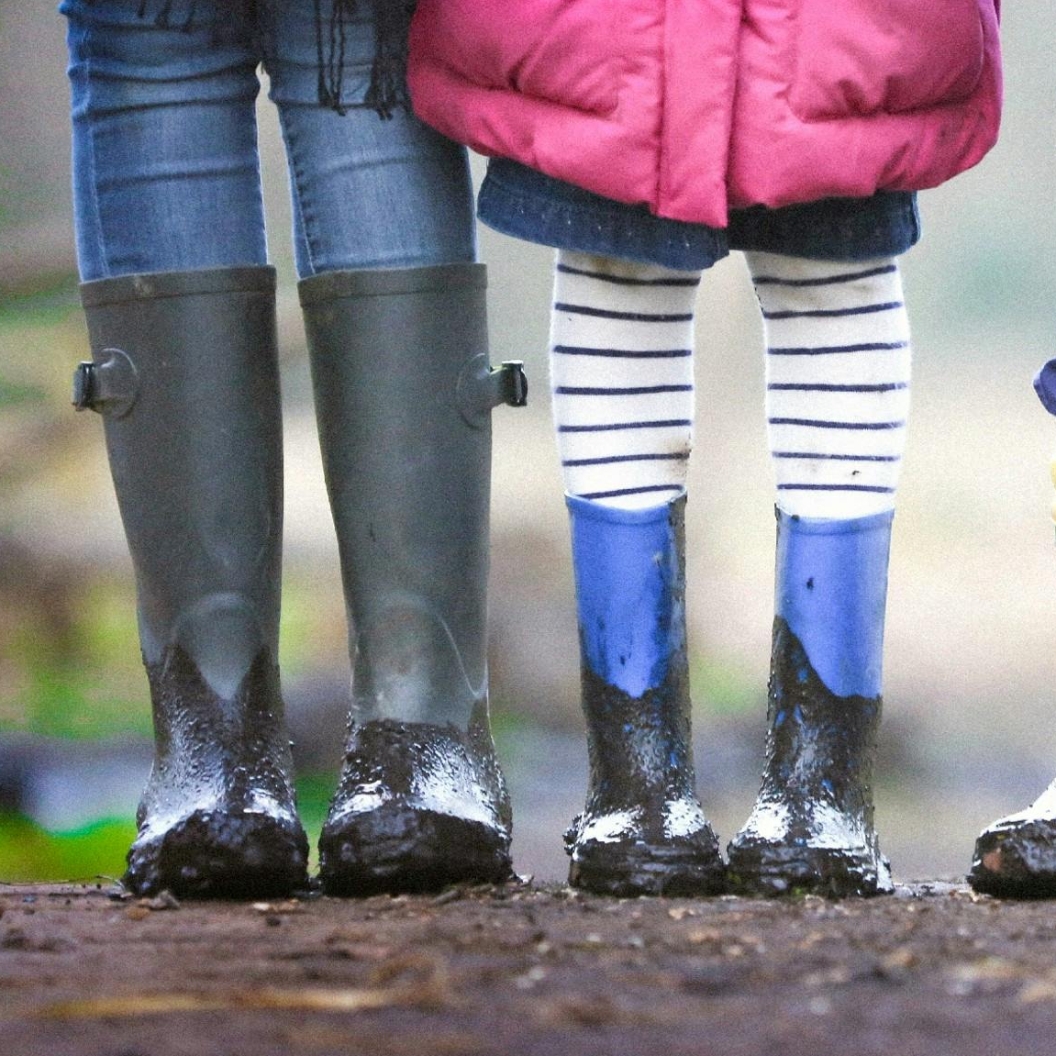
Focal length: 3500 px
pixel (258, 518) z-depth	5.7ft
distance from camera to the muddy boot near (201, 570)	5.6ft
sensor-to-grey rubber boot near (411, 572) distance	5.7ft
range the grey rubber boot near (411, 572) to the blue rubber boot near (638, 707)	0.4ft
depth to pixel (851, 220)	5.7ft
